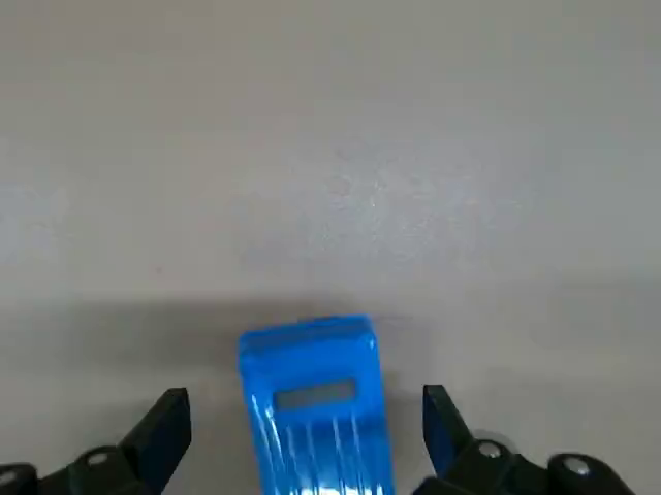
The range from the camera to point <437, 201> is 0.193 m.
Judging by eye, point <243, 251> is 0.188 m from the camera.
The distance between the lens and point <227, 459> is 0.183 m.
